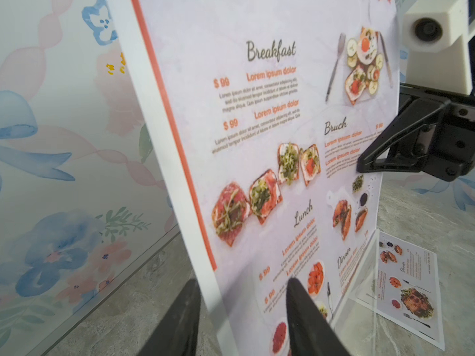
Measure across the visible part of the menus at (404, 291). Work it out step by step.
True span ≈ 14.5 cm
Endpoints: (376, 293), (440, 289)
Span in pixels = √((440 - 376)² + (293 - 289)²) = 64 px
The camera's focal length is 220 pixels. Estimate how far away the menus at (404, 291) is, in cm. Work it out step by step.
Distance from the camera = focal length · true span / span in pixels = 220 · 14.5 / 64 = 49.8 cm
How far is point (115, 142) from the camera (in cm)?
42.0
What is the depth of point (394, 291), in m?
0.483
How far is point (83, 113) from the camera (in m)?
0.362
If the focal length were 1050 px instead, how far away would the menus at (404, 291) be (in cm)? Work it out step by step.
Distance from the camera = focal length · true span / span in pixels = 1050 · 14.5 / 64 = 237.9 cm
